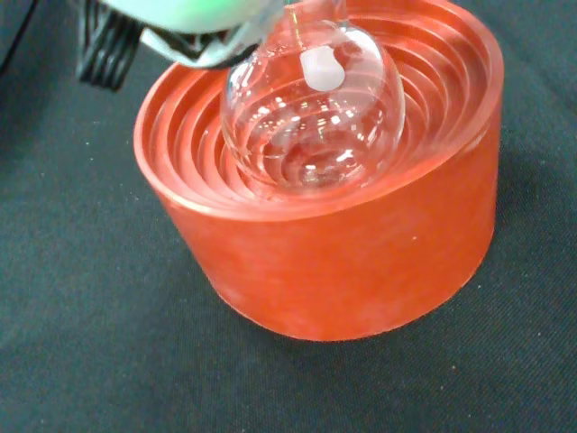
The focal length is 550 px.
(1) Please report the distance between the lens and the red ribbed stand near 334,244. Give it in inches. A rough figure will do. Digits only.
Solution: 5
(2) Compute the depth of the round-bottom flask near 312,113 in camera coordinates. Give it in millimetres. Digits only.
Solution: 140
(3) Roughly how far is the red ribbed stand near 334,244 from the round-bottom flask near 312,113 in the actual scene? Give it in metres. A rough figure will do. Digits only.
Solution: 0.04
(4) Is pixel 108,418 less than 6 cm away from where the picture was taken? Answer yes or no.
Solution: no
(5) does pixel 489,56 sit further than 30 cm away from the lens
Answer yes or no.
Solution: no
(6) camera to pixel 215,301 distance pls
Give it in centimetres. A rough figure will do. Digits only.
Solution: 16
